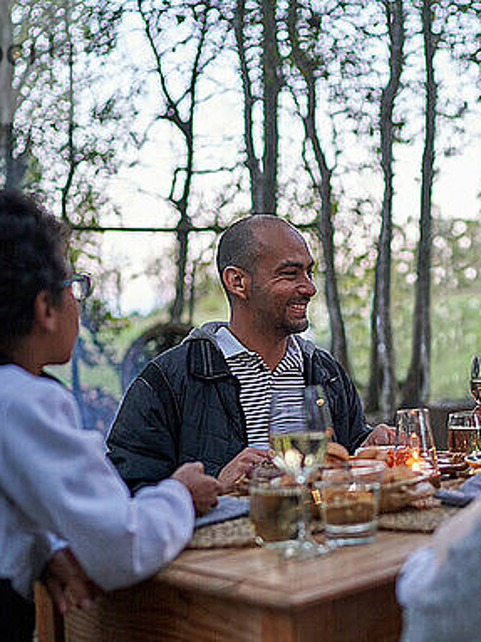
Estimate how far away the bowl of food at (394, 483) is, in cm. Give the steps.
Edges: (349, 457), (435, 490)
Real size ≈ 20.8 cm
Size in pixels = sqrt((435 - 349)^2 + (490 - 457)^2) = 92 px
Focal length ≈ 970 px
Depth = focal length * real size / size in pixels = 970 * 20.8 / 92 = 219.3 cm
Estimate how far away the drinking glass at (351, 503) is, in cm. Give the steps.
Edges: (350, 459), (350, 545)
Real size ≈ 16.7 cm
Size in pixels = 545 - 459 = 86 px
Depth = focal length * real size / size in pixels = 970 * 16.7 / 86 = 188.4 cm
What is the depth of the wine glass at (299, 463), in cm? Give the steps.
Edges: (299, 386), (299, 556)
Real size ≈ 33.5 cm
Size in pixels = 556 - 386 = 170 px
Depth = focal length * real size / size in pixels = 970 * 33.5 / 170 = 191.1 cm
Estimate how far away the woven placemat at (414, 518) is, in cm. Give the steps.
Edges: (379, 517), (460, 510)
Real size ≈ 17.6 cm
Size in pixels = sqrt((460 - 379)^2 + (517 - 510)^2) = 81 px
Depth = focal length * real size / size in pixels = 970 * 17.6 / 81 = 210.8 cm
